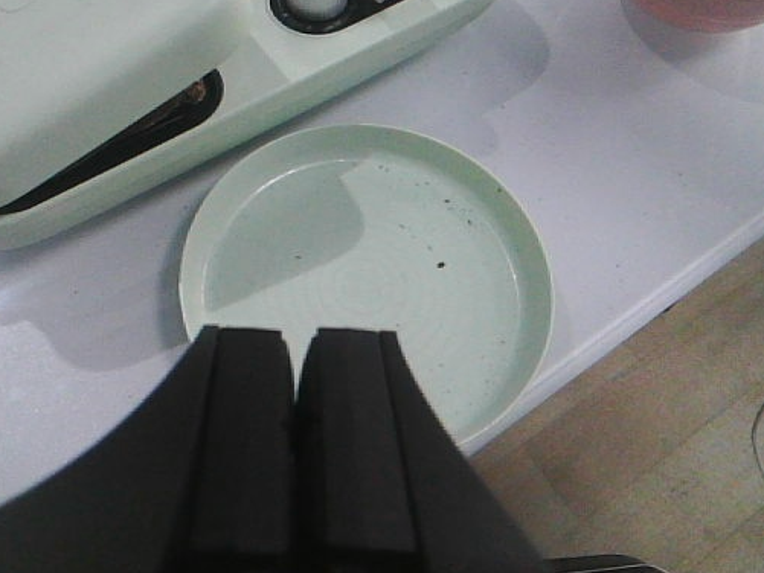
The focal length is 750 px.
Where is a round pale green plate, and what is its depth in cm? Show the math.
Pixel: (371, 227)
Edge pixels: (208, 196), (549, 331)
Span in pixels = √((549 - 208)² + (331 - 196)²) = 367 px
Real span ≈ 18.4 cm
Distance = focal length · real span / span in pixels = 750 · 18.4 / 367 = 37.6 cm
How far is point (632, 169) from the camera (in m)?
0.433
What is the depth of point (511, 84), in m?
0.465
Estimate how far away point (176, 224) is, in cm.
40.8
